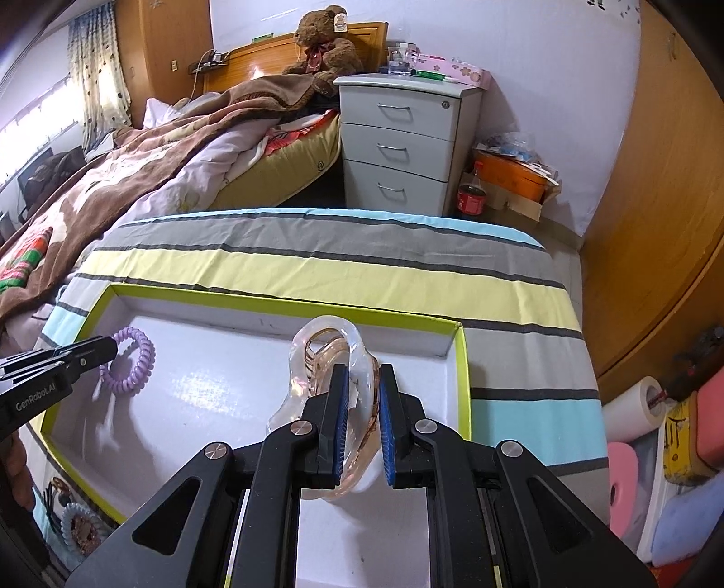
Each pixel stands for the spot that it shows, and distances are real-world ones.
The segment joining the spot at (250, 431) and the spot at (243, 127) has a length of 812 mm.
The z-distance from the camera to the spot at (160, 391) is 147 mm.
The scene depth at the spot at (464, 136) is 759 mm.
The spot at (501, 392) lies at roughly 151 mm from the camera.
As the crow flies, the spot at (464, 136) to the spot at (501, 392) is 902 mm.
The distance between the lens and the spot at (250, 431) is 136 mm.
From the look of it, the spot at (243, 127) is 633 mm from the camera.
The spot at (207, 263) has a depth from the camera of 225 mm.
